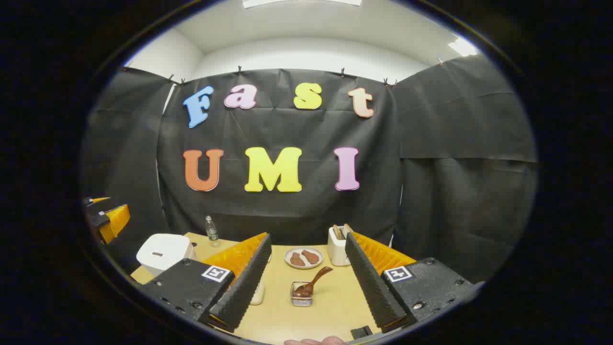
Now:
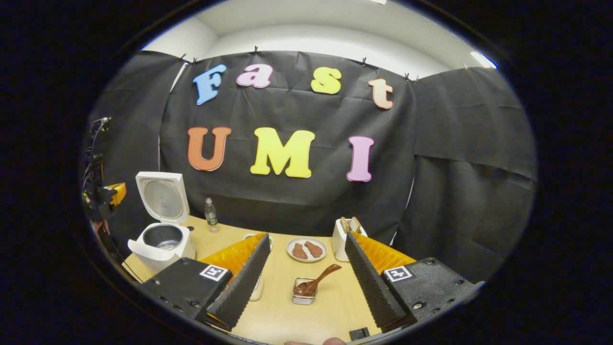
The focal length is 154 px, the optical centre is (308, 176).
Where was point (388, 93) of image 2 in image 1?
[368, 101]
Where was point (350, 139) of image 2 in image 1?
[335, 151]
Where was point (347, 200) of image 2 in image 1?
[339, 208]
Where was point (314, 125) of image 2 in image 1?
[300, 141]
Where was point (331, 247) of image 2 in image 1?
[327, 254]
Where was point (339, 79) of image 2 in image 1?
[319, 94]
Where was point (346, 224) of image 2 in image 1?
[338, 231]
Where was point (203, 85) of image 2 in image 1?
[193, 108]
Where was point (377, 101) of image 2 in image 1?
[358, 111]
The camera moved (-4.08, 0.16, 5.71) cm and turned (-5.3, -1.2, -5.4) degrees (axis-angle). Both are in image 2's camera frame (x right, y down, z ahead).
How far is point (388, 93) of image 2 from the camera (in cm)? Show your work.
Match in image 1: (368, 101)
Lens distortion: too large to triangulate
Depth by eye ≈ 85.2 cm
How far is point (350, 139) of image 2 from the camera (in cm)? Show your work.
Match in image 1: (335, 151)
Lens distortion: too large to triangulate
Depth by eye ≈ 87.7 cm
